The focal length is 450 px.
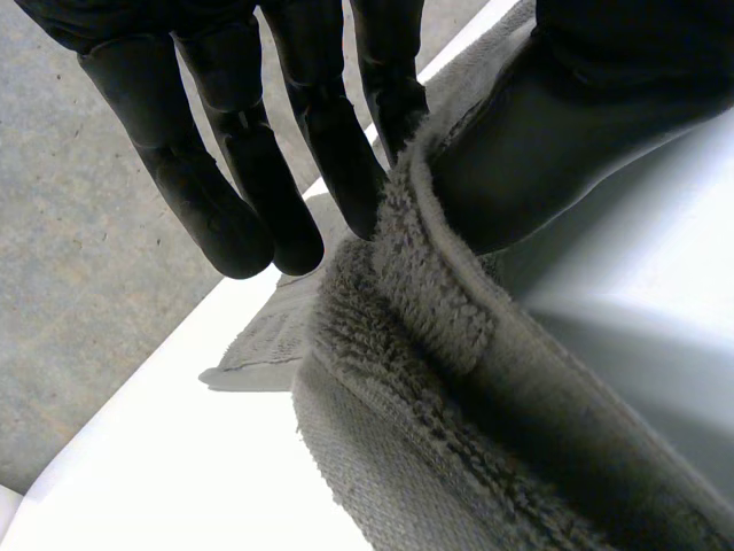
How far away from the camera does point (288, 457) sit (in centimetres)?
28.2

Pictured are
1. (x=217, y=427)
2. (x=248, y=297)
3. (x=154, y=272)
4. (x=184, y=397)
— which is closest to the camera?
(x=217, y=427)

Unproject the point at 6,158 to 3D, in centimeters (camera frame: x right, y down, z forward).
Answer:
(-43.5, -14.5, 53.7)

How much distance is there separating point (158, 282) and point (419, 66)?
21.24 inches

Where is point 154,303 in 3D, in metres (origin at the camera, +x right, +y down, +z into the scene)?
(-0.298, 0.034, 0.625)

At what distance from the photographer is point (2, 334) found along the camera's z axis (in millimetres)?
556

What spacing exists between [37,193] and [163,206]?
144 millimetres

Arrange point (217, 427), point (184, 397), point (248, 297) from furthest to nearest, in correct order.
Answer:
point (248, 297) > point (184, 397) > point (217, 427)

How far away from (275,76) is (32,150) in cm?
32.9

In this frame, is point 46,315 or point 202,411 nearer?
point 202,411

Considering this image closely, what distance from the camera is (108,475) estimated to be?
16.44 inches

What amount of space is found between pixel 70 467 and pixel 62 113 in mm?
427

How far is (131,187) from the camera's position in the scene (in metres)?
0.597

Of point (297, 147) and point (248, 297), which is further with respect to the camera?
point (297, 147)

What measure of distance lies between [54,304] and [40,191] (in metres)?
0.144

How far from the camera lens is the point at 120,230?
1.961 ft

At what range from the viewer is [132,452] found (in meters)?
0.418

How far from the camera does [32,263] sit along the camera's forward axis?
560mm

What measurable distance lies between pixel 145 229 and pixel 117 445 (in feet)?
0.941

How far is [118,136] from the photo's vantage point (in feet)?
1.915

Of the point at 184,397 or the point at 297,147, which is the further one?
the point at 297,147

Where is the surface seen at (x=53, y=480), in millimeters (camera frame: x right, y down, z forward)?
(-368, 235, 522)

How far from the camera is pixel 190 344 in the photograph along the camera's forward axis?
53.8 centimetres
